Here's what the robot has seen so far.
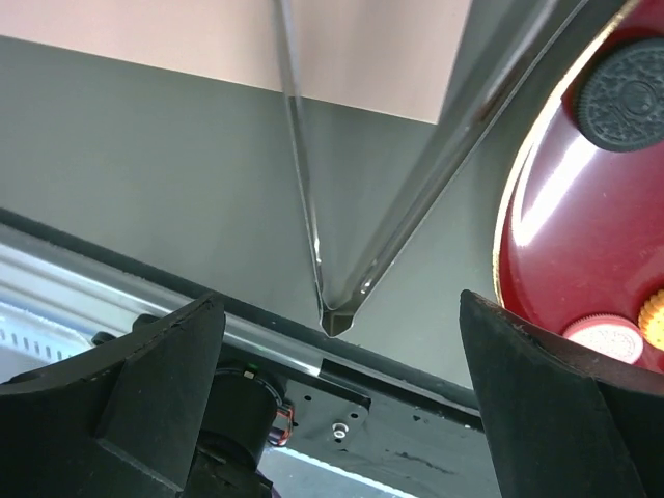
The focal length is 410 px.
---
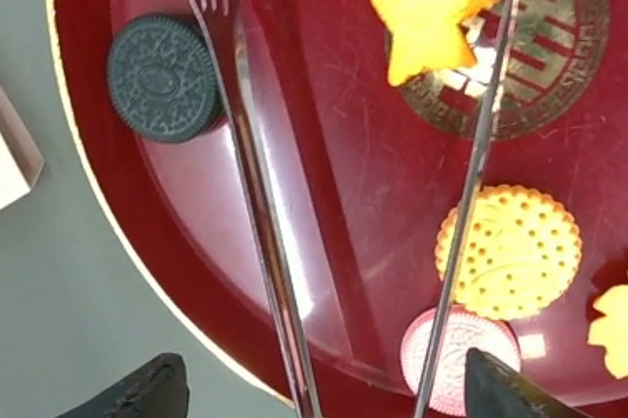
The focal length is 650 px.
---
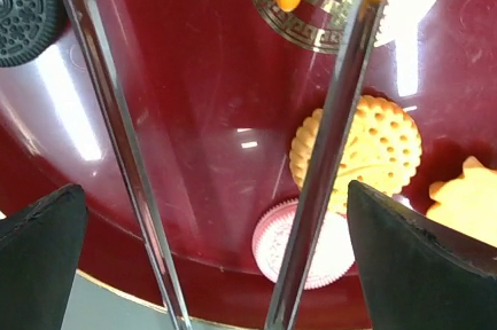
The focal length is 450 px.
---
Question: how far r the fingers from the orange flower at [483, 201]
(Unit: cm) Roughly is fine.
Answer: Approx. 11 cm.

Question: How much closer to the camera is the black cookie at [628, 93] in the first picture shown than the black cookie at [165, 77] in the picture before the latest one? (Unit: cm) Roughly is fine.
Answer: 7 cm.

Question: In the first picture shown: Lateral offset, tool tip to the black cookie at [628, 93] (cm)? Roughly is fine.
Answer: Right: 12 cm.

